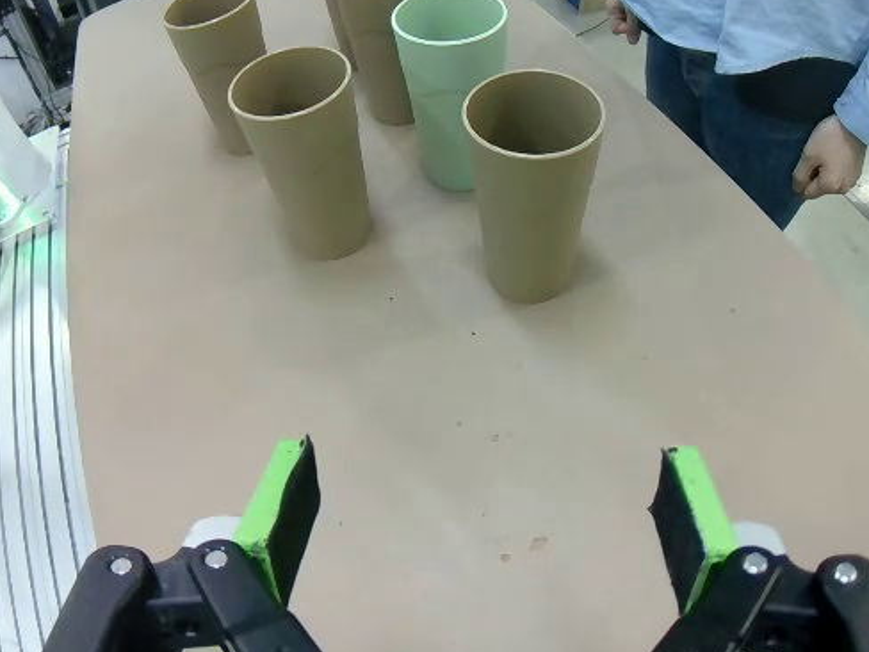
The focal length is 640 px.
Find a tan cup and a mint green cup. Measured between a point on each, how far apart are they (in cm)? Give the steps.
Tan cup: at (324, 152), depth ≈ 43.4 cm
Mint green cup: at (467, 52), depth ≈ 44.1 cm
Gap in the image plane ≈ 12.4 cm
Depth gap = 44.1 - 43.4 = 0.7 cm
Straight-line distance = √(gap in the image plane² + depth gap²) = √(12.4² + 0.7²) = 12.4 cm
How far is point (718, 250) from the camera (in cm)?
50.2
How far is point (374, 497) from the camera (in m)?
0.396
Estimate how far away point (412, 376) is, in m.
0.452
